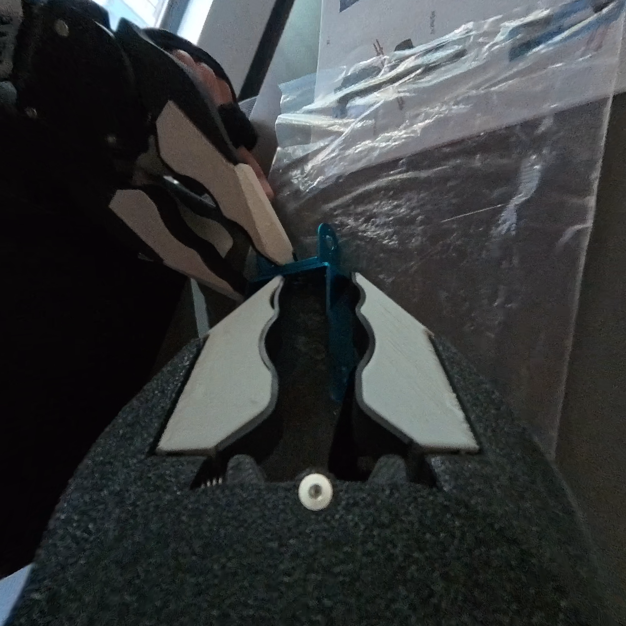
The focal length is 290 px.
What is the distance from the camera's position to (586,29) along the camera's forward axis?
4.56 inches

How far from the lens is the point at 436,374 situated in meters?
0.079

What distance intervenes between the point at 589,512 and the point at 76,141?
262mm

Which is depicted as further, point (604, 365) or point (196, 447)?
point (604, 365)

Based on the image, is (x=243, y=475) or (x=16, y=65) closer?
(x=243, y=475)

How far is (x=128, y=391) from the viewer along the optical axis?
24.3cm

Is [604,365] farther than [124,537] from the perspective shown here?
Yes

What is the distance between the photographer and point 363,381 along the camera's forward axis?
7.8cm

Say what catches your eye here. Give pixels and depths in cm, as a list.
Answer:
- bracket [341,343]: 14.3 cm
- bag [441,204]: 13.8 cm

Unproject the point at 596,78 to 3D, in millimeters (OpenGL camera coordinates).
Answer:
(114, 94, -112)

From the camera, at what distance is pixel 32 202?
184mm

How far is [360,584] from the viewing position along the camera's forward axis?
42 millimetres

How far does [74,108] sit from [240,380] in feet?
0.525

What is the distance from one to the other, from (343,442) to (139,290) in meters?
0.199

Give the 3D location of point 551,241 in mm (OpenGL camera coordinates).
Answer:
(95, 28, -112)

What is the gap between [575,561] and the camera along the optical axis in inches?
1.82

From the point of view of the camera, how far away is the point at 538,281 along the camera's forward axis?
0.112 meters

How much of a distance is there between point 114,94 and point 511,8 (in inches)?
7.57
